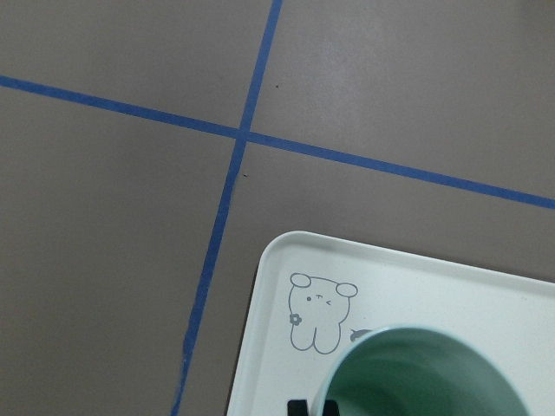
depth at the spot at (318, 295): 34 cm
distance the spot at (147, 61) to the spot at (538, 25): 40 cm
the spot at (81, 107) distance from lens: 37 cm
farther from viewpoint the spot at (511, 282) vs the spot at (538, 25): the spot at (538, 25)
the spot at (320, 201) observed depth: 36 cm
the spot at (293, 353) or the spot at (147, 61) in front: the spot at (293, 353)
